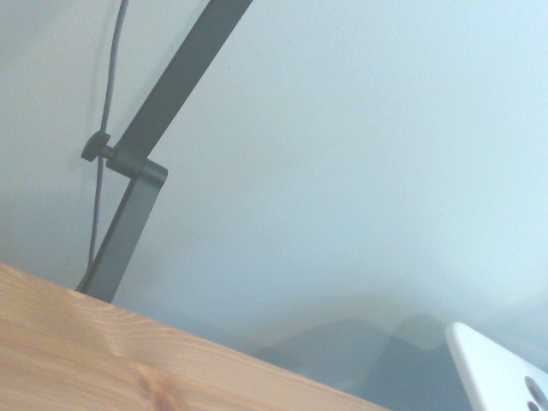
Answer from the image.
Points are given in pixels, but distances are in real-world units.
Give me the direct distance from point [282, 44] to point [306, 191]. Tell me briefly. Close to 156 millimetres.
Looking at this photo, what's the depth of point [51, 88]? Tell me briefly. Depth: 471 millimetres.
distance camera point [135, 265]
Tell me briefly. About 583 millimetres from the camera.
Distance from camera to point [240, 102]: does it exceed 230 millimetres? yes
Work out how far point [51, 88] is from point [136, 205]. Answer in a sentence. That's roughly 176 millimetres.
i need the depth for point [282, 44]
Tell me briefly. Roughly 451 millimetres from the viewpoint.
